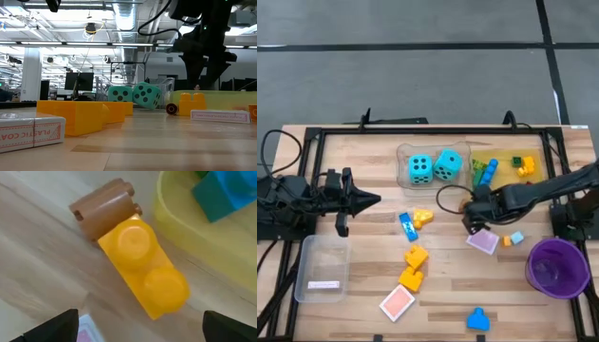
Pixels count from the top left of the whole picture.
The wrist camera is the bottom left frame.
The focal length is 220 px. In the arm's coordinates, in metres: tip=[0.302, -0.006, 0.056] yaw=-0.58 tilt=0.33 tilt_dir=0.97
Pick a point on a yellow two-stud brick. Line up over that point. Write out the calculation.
Yellow two-stud brick: pixel (145, 270)
Where the gripper would land: (133, 301)
Gap right in the picture ~ 0.004 m
Gap up in the picture ~ 0.024 m
Picture right, in the arm's axes = (cos(yaw), sin(yaw)) = (cos(-0.58), sin(-0.58)) = (0.836, -0.548)
Picture up, in the arm's axes = (-sin(yaw), cos(yaw)) = (0.548, 0.836)
Move = gap right * picture right + gap up * picture up = 0.004 * (0.836, -0.548) + 0.024 * (0.548, 0.836) = (0.016, 0.018) m
Goal = tip + move = (0.302, -0.006) + (0.016, 0.018) = (0.318, 0.012) m
Distance to move = sqrt(0.016**2 + 0.018**2) = 0.024 m
Lined up before moving (within 0.02 m)? 0.024 >= 0.02, so no
